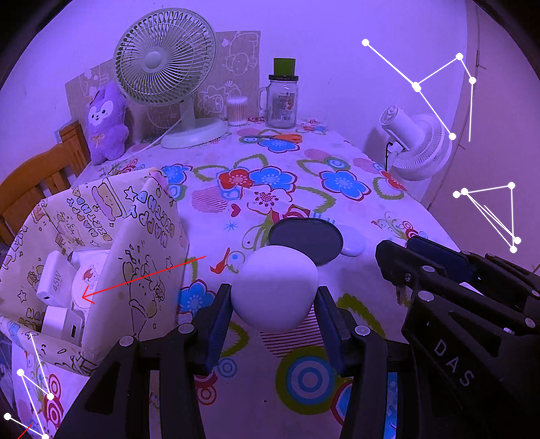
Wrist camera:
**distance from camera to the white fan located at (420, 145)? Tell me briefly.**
It's about 52.6 centimetres away.

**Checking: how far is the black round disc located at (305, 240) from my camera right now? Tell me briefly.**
Roughly 20.4 centimetres.

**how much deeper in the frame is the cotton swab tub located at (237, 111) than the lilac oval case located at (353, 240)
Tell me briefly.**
Around 24.7 centimetres, I think.

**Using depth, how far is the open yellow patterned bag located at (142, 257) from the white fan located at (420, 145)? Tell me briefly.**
About 79.0 centimetres apart.

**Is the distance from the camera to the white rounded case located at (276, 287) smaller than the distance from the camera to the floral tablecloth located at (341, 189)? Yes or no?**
Yes.

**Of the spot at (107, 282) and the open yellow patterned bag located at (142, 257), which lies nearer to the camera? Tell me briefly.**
The spot at (107, 282) is nearer the lens.

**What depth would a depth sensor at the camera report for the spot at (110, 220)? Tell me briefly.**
It's 16.1 centimetres away.

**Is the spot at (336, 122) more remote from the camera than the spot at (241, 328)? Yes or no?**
Yes.

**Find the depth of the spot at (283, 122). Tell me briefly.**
Close to 45.4 centimetres.

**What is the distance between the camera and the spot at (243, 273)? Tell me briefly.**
11.4 centimetres, roughly.

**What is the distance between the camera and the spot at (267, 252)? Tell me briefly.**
I'd estimate 12.1 centimetres.

